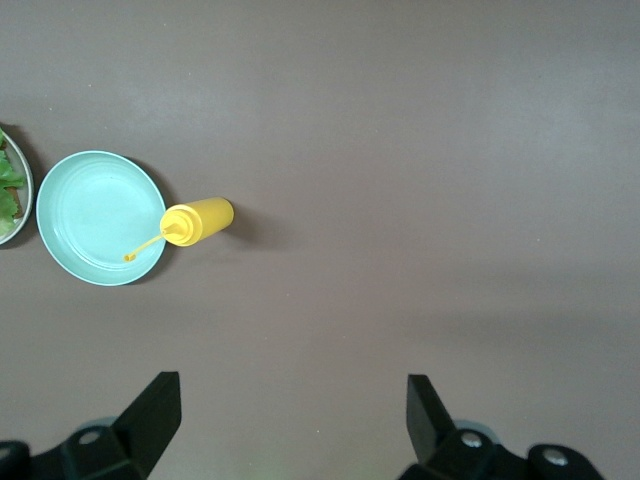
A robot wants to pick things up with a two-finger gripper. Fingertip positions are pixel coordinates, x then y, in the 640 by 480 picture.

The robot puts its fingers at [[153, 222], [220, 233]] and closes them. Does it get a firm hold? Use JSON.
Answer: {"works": true}

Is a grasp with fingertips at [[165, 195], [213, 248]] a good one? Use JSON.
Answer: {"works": true}

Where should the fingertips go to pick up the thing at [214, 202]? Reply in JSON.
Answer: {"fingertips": [[177, 196], [198, 250]]}

